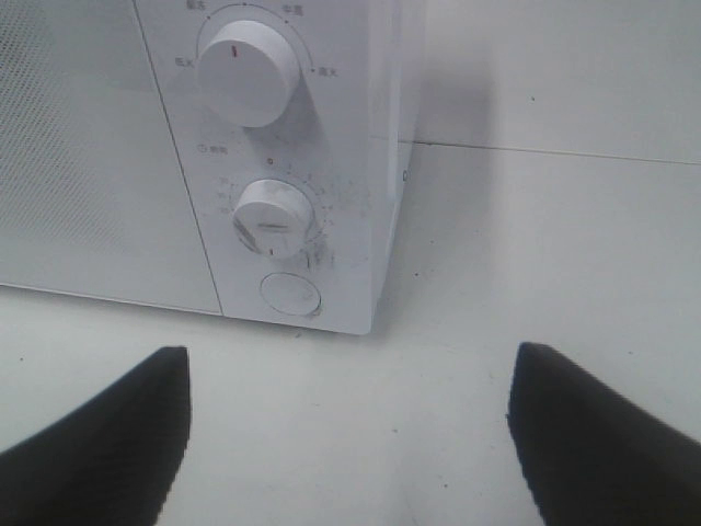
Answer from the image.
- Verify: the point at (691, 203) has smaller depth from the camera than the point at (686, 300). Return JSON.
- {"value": false}
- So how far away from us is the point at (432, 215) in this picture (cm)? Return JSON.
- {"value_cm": 44.0}
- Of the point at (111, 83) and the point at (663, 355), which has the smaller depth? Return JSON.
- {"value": "point at (111, 83)"}
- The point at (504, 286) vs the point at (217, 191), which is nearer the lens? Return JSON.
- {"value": "point at (217, 191)"}
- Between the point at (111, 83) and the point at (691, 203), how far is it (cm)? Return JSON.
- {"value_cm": 43.9}
